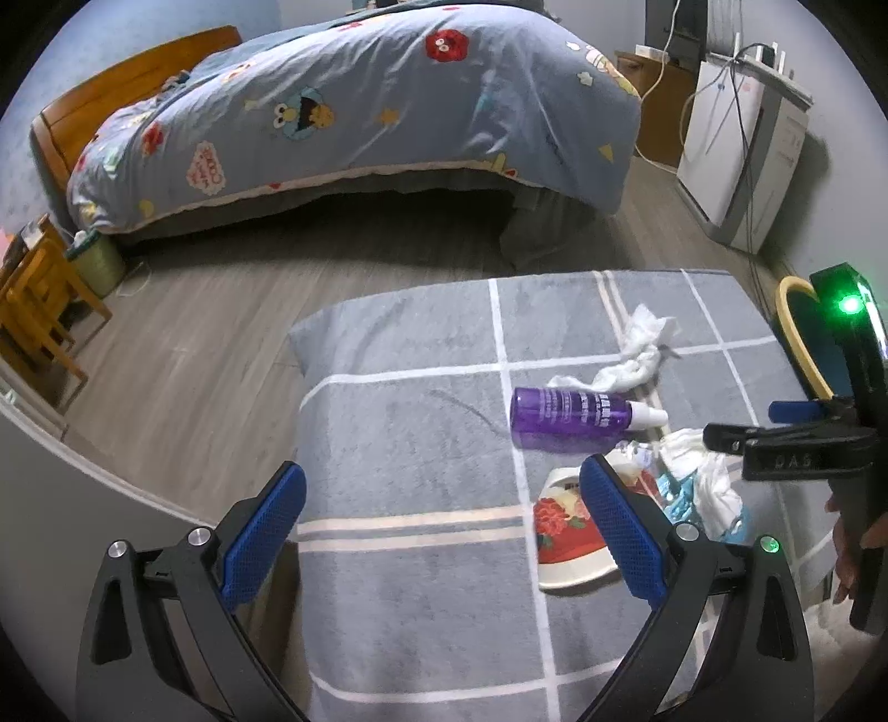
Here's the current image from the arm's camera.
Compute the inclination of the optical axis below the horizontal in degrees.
55
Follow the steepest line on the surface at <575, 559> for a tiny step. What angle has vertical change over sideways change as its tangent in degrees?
13
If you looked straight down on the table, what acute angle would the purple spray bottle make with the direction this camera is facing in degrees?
80
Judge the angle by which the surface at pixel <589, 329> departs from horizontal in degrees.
0
